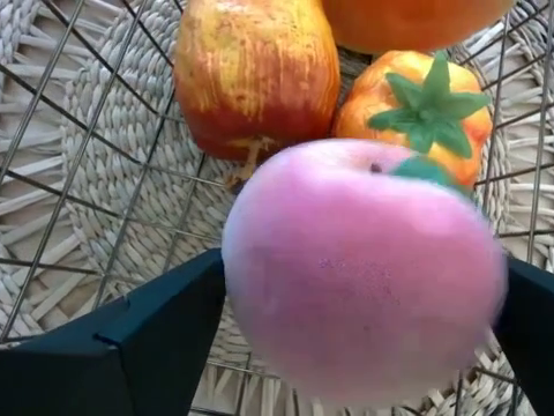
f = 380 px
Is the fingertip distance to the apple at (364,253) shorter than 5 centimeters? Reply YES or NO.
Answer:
YES
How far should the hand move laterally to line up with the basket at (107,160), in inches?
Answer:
left 4.8 inches
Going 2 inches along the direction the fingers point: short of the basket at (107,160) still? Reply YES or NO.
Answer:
YES
